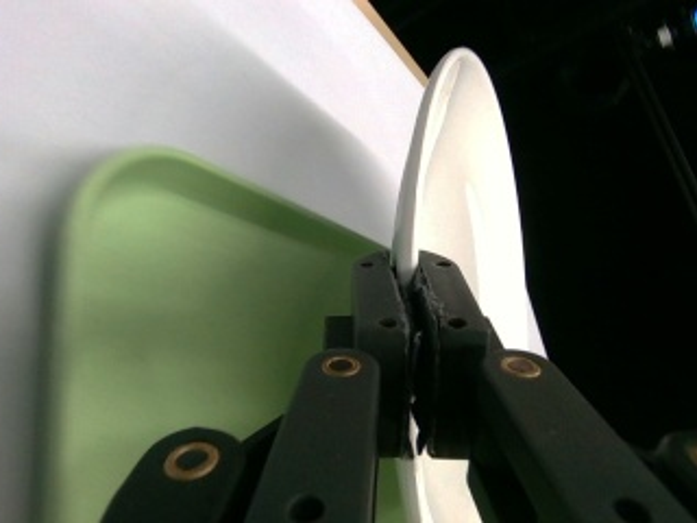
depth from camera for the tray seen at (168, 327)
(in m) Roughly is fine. about 0.14 m
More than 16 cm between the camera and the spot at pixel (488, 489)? no
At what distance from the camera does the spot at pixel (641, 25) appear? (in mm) about 1400 mm
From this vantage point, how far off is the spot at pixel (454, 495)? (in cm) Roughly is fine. about 15 cm
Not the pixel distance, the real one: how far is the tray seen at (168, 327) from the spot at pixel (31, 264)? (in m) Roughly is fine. about 0.04 m
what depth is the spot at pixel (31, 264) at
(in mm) about 115 mm
